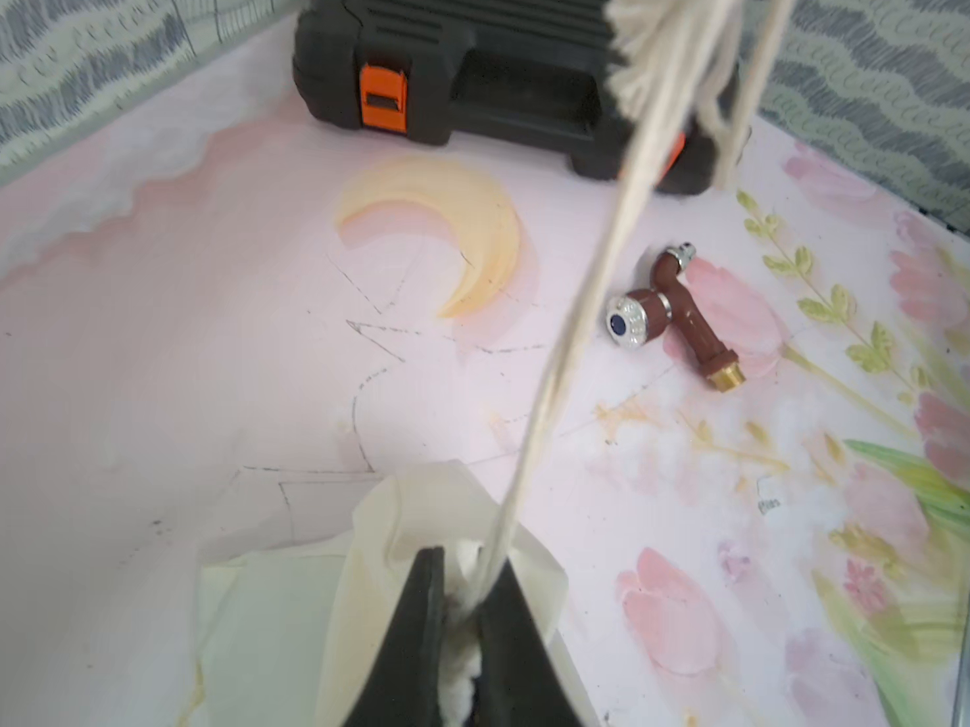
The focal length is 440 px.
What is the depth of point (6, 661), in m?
0.227
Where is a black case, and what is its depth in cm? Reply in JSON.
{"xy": [501, 54], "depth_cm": 35.6}
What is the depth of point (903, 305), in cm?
39.3
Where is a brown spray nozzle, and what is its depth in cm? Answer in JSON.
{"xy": [642, 311], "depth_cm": 31.3}
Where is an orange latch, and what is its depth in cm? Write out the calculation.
Pixel: (383, 84)
Opposite edges: (383, 68), (383, 128)
Size in pixels = 128 - 68 = 60 px
Physical size ≈ 4.5 cm
Distance from the camera = focal length × physical size / size in pixels = 440 × 4.5 / 60 = 33.0 cm
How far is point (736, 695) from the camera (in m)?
0.259
